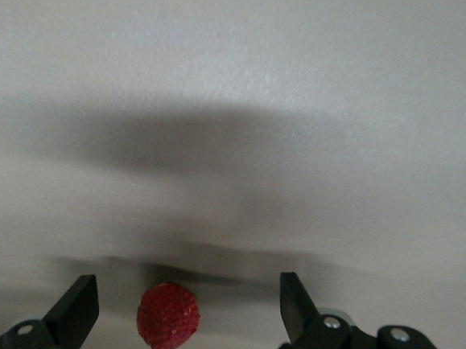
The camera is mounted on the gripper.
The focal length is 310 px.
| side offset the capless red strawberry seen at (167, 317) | 10 mm to the left. |
